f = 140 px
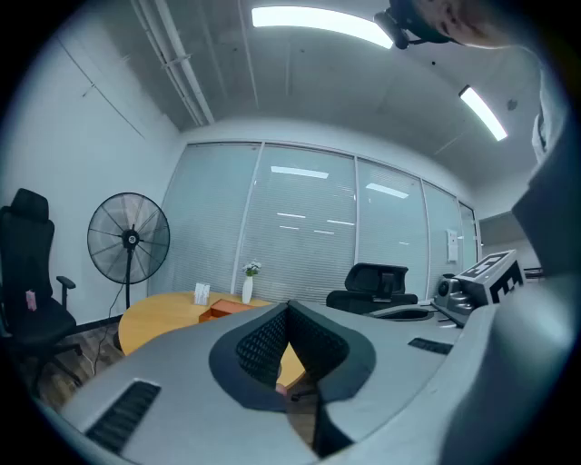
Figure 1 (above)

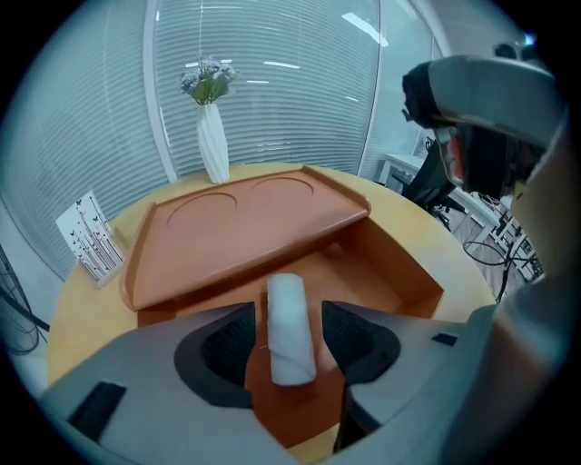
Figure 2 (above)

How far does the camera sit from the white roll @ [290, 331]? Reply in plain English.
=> About 0.3ft from the camera.
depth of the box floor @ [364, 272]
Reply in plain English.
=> Approximately 0.5ft.
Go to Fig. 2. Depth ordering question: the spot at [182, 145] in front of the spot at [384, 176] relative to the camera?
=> Yes.
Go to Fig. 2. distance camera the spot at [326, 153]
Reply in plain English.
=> 2.3ft.
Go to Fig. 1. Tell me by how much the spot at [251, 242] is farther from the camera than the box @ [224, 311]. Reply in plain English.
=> My estimate is 2.0ft.
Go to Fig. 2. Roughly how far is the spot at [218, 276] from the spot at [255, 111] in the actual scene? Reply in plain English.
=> My estimate is 2.0ft.
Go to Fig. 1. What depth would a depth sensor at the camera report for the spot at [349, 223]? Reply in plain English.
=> The camera is 4.2ft from the spot at [349, 223].
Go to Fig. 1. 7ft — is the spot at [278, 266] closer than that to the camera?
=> Yes.
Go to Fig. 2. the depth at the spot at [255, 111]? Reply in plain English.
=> Close to 1.4ft.
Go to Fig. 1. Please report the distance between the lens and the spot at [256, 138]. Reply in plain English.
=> It's 4.7ft away.
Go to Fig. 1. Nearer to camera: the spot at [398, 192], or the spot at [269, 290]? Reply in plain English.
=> I'd say the spot at [269, 290].
